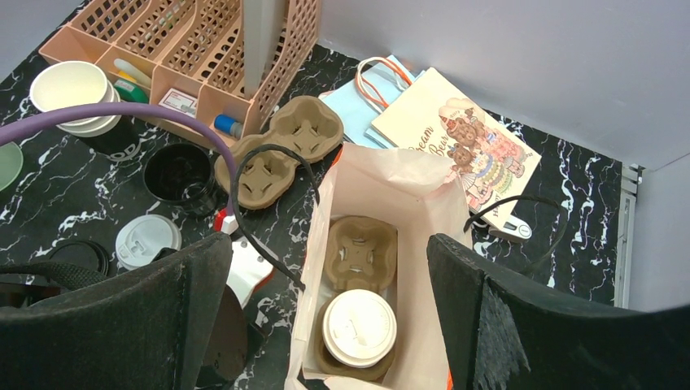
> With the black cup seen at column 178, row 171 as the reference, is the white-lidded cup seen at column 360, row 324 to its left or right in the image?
Right
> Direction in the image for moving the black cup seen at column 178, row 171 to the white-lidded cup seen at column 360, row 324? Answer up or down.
Down
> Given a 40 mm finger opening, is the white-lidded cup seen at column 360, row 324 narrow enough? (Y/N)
N
